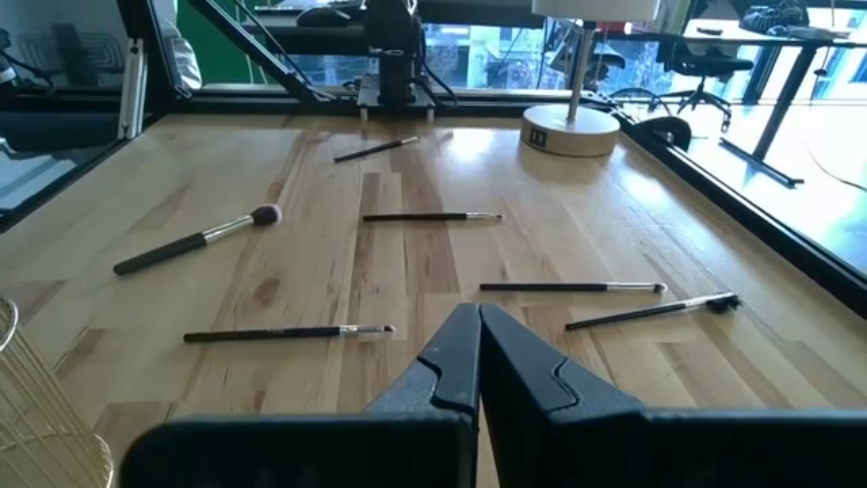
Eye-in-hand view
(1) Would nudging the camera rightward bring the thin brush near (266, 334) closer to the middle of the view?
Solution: no
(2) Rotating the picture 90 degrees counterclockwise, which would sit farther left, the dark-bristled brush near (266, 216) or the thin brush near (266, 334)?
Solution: the dark-bristled brush
